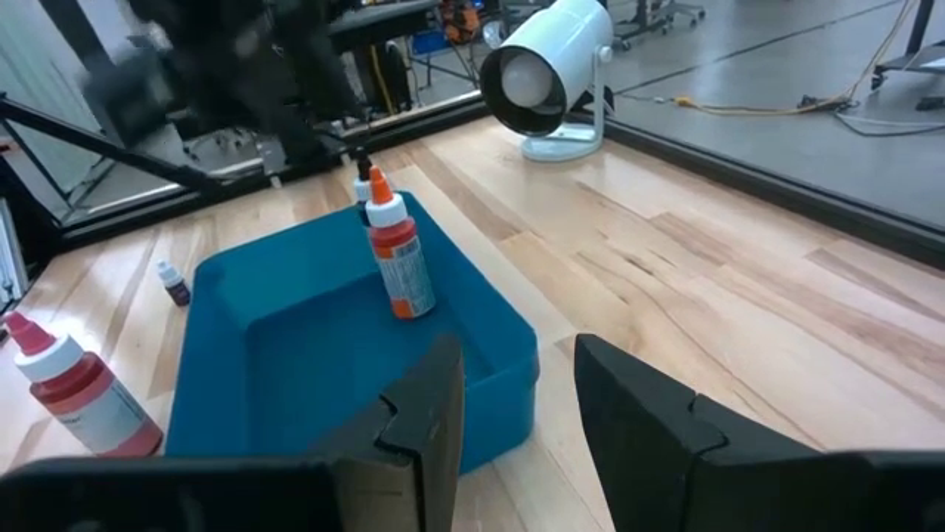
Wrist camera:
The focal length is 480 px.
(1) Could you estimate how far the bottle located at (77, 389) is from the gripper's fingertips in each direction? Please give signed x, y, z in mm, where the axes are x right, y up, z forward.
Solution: (-241, -51, 167)
